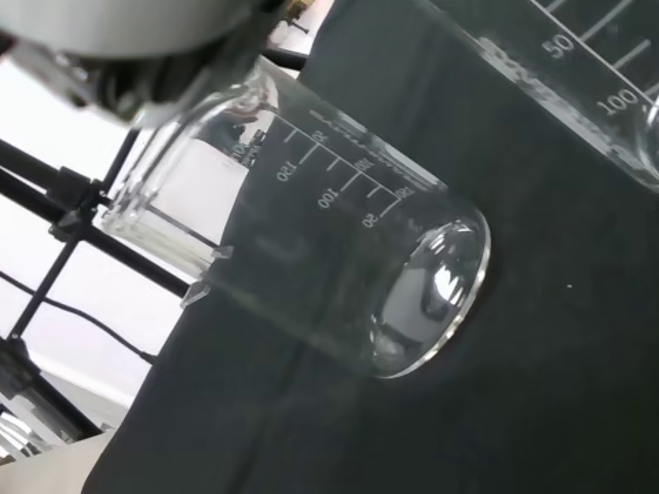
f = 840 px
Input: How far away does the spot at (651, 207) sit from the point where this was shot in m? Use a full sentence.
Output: The estimated depth of the spot at (651, 207) from the camera is 0.193 m.
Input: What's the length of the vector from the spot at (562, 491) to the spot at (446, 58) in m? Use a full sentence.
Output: The distance separating the spot at (562, 491) and the spot at (446, 58) is roughly 0.245 m.
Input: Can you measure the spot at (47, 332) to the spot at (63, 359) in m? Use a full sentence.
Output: The real-world distance between the spot at (47, 332) and the spot at (63, 359) is approximately 0.097 m.
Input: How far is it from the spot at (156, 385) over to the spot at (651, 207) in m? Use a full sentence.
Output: As the crow flies, the spot at (156, 385) to the spot at (651, 207) is 0.369 m.
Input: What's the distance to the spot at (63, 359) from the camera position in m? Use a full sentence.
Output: Judging by eye, the spot at (63, 359) is 2.166 m from the camera.
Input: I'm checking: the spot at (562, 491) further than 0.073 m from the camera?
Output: Yes.
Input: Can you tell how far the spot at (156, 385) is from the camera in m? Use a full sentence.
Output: The camera's distance to the spot at (156, 385) comes out to 0.504 m.
